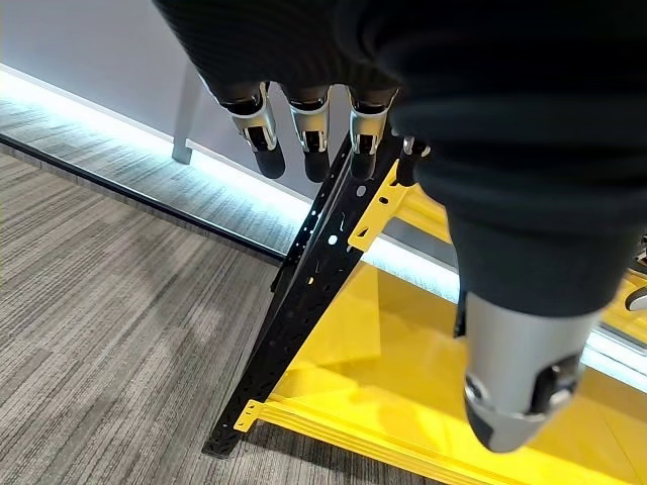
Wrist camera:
Question: How far do you reckon the point at 362,364 is from the point at 245,193 (inches)? Digits only.
Answer: 33.4

Question: How far do you reckon the point at 335,25 is from the point at 273,256 (inches)? Digits only.
Answer: 36.6

Question: How far do you reckon the point at 33,91 is from the point at 119,376 (inches)? Digits only.
Answer: 45.1

Question: Which of the point at 273,256 and the point at 318,390 is at the front, depth-wise?
Answer: point at 318,390

Question: Find the depth of the point at 119,376. Use inches. Digits only.
Answer: 21.6

